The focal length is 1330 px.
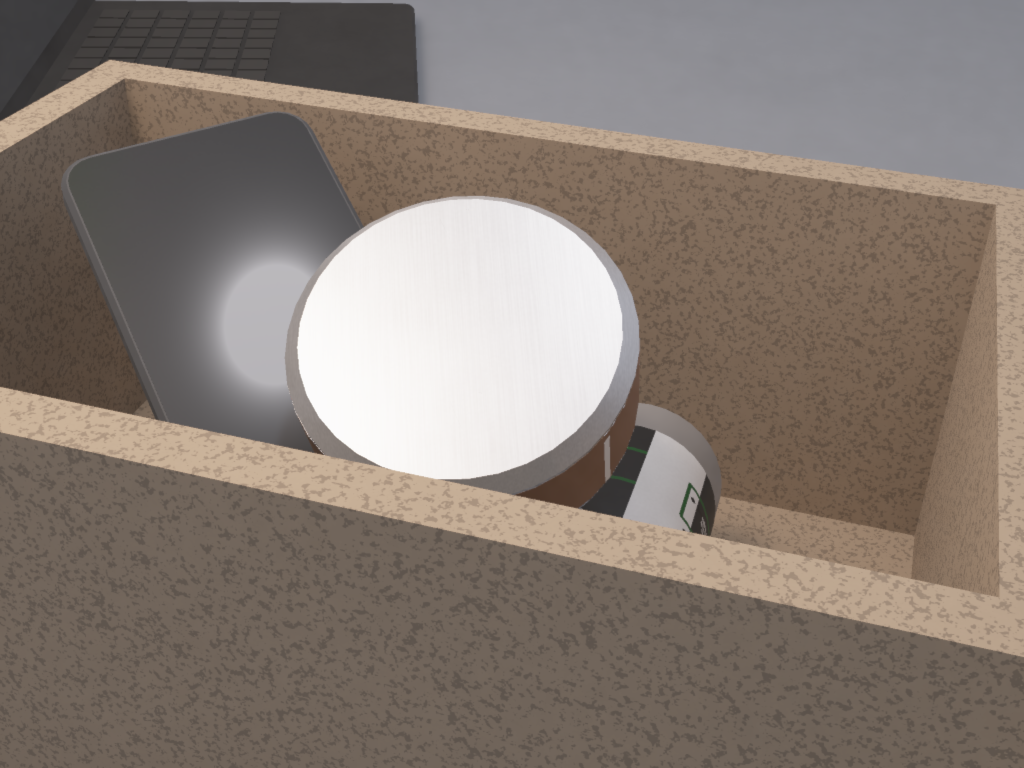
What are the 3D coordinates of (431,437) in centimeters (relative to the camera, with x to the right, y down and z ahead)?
(-1.8, 1.2, 30.0)

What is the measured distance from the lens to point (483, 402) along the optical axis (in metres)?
0.304

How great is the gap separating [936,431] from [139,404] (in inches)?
10.80

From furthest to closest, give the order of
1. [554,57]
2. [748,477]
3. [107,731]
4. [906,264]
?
[554,57] → [748,477] → [906,264] → [107,731]

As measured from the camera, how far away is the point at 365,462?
299 mm

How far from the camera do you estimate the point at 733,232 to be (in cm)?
39.6

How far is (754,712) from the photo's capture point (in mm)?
239

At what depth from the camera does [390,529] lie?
0.243m

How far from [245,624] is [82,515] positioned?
39 millimetres

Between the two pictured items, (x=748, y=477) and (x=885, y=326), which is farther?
(x=748, y=477)

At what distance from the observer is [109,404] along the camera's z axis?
0.459m

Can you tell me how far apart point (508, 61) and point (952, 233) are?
0.491 metres

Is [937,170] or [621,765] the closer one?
[621,765]

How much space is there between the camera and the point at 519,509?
24.5 centimetres

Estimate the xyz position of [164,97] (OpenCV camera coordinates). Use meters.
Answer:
(-0.113, -0.093, 0.430)

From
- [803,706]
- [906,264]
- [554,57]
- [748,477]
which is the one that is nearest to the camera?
[803,706]

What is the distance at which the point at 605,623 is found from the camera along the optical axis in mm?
239

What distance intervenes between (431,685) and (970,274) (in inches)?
8.28

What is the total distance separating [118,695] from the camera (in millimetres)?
292

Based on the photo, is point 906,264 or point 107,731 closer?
point 107,731

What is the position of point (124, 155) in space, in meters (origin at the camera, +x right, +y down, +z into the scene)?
(-0.109, -0.064, 0.374)

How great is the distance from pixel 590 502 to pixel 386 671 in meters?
0.097

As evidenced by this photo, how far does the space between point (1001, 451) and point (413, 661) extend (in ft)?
0.407
